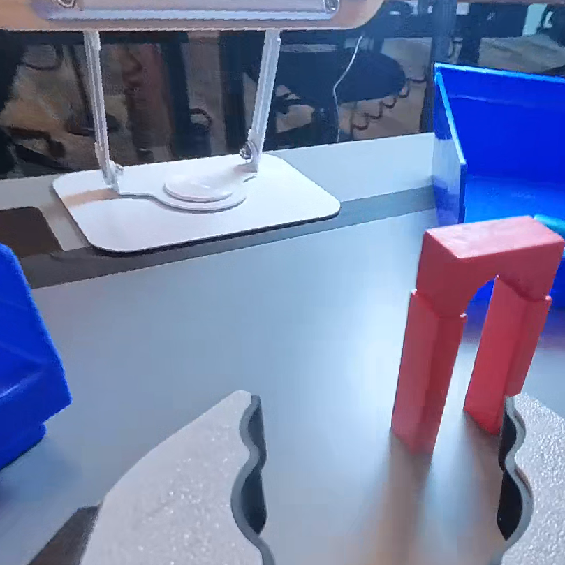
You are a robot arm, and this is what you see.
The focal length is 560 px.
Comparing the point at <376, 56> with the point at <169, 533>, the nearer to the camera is the point at <169, 533>.
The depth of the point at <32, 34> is one thousand six hundred seventy-seven millimetres.
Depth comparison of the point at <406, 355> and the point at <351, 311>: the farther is the point at <351, 311>.
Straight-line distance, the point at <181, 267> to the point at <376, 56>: two thousand one hundred thirty-five millimetres.
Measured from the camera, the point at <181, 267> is four hundred seventy-seven millimetres away.
